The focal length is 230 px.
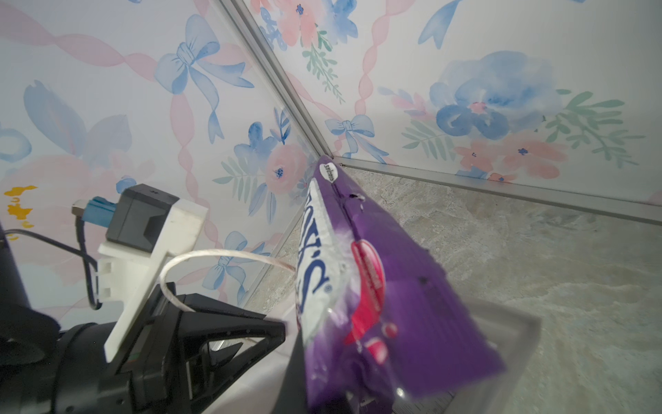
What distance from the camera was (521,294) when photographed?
32.3 cm

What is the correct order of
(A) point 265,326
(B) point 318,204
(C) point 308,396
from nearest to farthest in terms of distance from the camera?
(C) point 308,396, (B) point 318,204, (A) point 265,326

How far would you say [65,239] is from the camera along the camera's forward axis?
359mm

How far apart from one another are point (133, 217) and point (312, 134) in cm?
56.5

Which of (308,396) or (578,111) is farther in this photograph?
(578,111)

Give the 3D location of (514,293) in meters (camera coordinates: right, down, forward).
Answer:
(0.284, 0.113, 0.326)

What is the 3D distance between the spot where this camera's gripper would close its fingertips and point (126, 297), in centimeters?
12.4

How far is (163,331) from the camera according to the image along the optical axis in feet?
0.48

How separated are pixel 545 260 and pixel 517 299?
67mm

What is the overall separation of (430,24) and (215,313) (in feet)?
1.31

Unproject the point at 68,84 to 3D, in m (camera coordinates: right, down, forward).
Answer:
(-0.347, -0.165, 0.329)

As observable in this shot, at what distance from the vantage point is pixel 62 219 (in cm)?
35.2

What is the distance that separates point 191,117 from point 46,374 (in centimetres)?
41.9

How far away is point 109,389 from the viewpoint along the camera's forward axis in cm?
11.4

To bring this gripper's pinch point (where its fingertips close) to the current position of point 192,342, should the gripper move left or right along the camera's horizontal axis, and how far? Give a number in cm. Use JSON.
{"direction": "left", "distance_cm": 7.7}

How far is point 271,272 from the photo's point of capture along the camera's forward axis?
22.56 inches

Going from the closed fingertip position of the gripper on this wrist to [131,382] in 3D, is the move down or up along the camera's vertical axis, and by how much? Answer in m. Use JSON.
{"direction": "down", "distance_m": 0.033}

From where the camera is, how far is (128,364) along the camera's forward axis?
124 mm

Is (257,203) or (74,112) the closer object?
(74,112)

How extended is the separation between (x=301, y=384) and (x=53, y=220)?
47.7 centimetres

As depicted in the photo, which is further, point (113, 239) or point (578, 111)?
point (578, 111)

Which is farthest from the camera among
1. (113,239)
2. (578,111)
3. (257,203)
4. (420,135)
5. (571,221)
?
(257,203)

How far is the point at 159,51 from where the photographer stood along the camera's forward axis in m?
0.40

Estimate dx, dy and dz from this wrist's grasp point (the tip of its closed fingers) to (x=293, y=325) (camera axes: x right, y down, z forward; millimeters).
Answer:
(-16, 42, 101)

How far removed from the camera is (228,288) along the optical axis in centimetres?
59.3

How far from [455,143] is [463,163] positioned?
0.05 metres

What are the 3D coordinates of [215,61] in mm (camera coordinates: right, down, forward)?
(-194, -271, 460)
